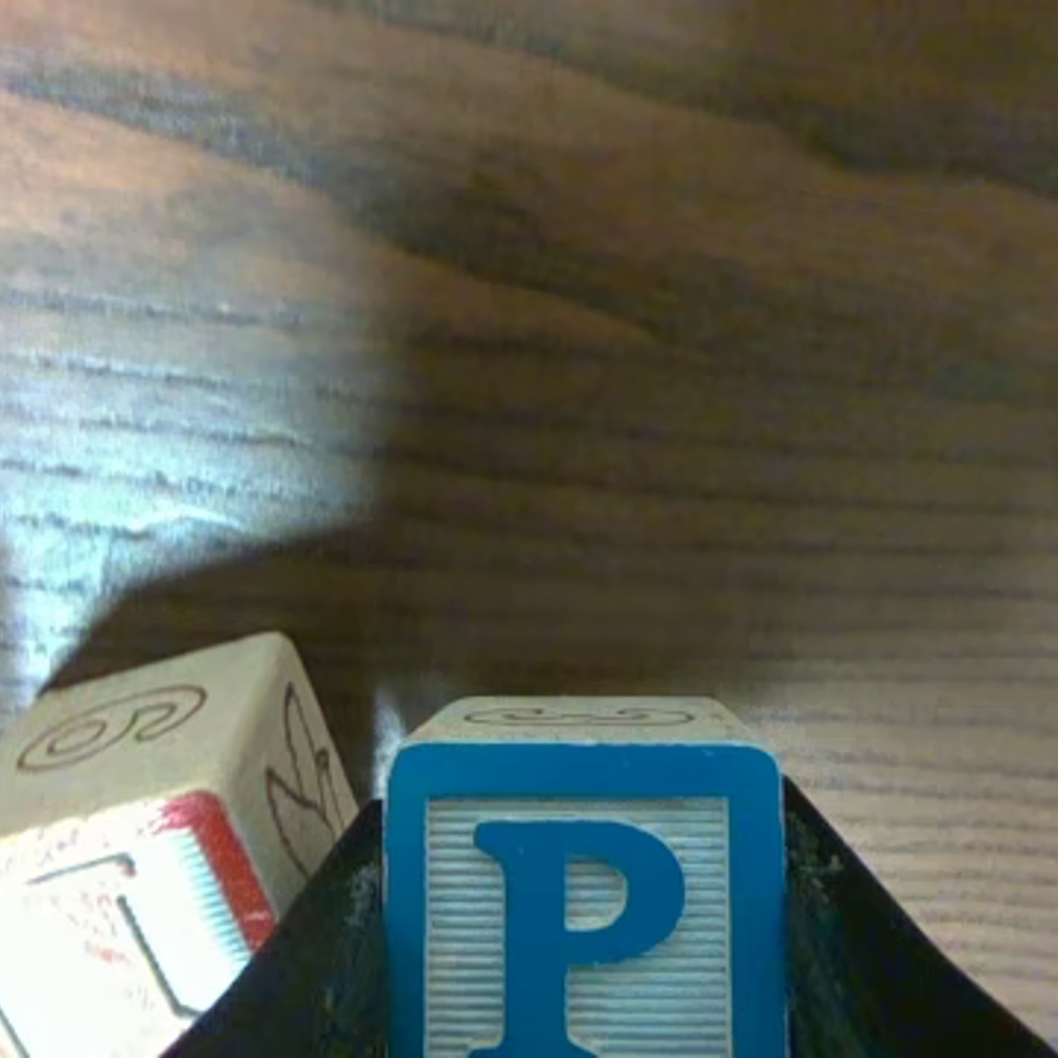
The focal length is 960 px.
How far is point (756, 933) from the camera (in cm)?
7.4
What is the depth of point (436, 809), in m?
0.075
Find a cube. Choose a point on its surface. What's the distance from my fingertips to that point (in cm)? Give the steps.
Where the fingertips would meet: pixel (549, 874), depth ≈ 9.5 cm
Cube: pixel (583, 809), depth ≈ 7.5 cm
Ahead = object depth − fingertip depth = 7.5 − 9.5 = -2.0 cm
Right of the fingertips ≈ 0.3 cm
Down from the fingertips ≈ -1.3 cm
Total distance = √(ahead² + right² + down²) = √((-2.0)² + 0.3² + (-1.3)²) = 2.4 cm
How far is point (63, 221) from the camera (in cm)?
9.0
